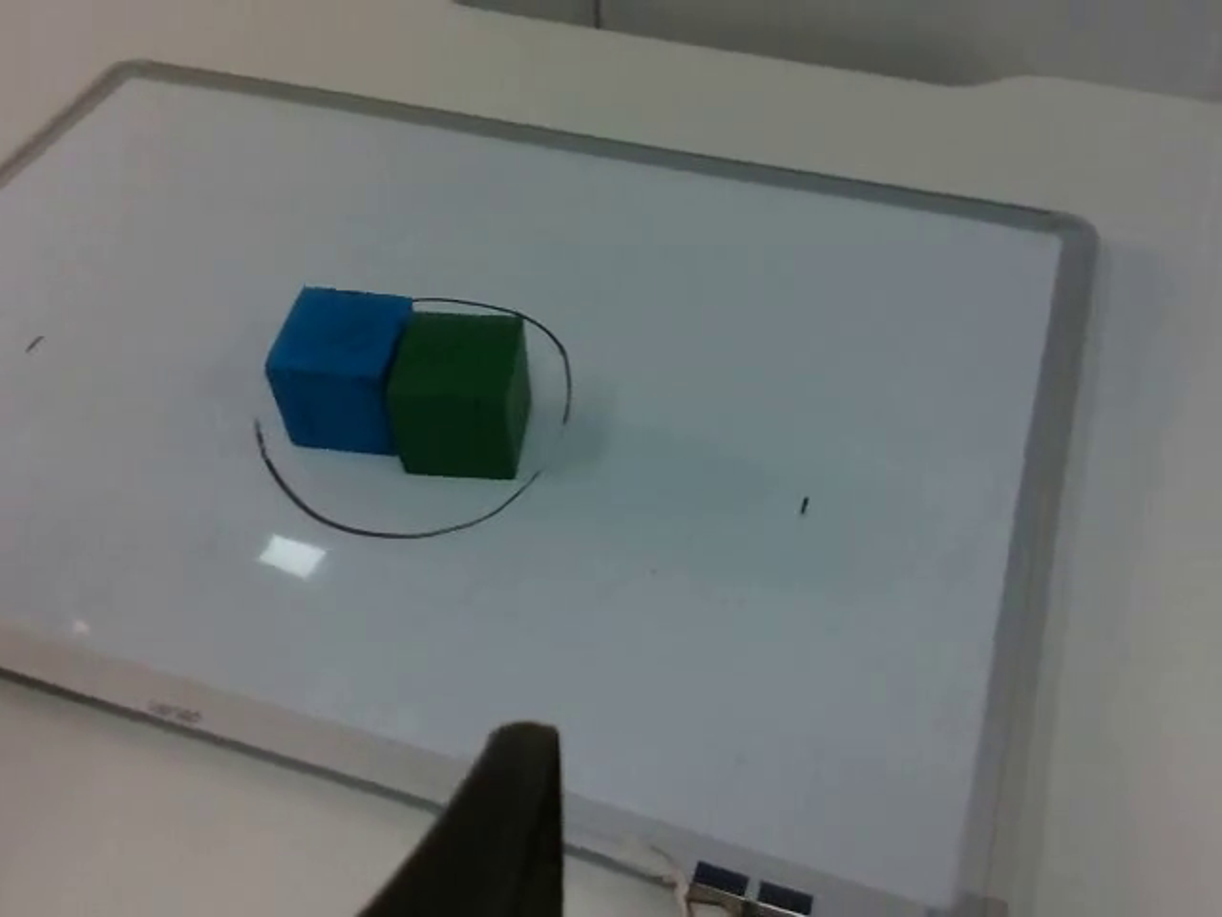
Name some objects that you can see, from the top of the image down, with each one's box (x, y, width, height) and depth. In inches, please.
1. whiteboard: [0, 75, 1086, 832], 17.9 in
2. blue cube: [265, 287, 147, 168], 18.4 in
3. green cube: [386, 311, 145, 169], 18.0 in

